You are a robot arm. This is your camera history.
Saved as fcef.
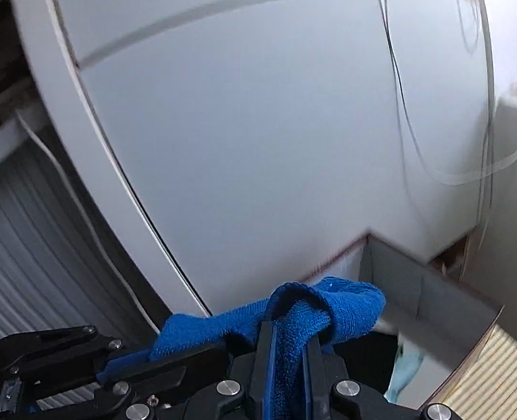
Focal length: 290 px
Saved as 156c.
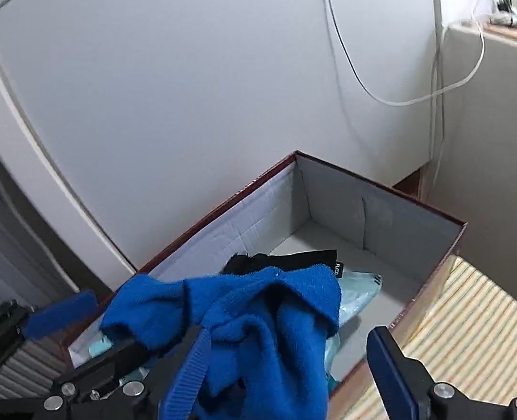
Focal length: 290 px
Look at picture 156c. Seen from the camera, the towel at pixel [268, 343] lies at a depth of 5.3 inches.
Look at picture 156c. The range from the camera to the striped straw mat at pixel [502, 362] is 6.7 inches.
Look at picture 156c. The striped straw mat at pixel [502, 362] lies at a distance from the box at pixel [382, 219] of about 7.1 inches.
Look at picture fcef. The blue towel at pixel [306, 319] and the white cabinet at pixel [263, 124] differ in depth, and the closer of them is the blue towel.
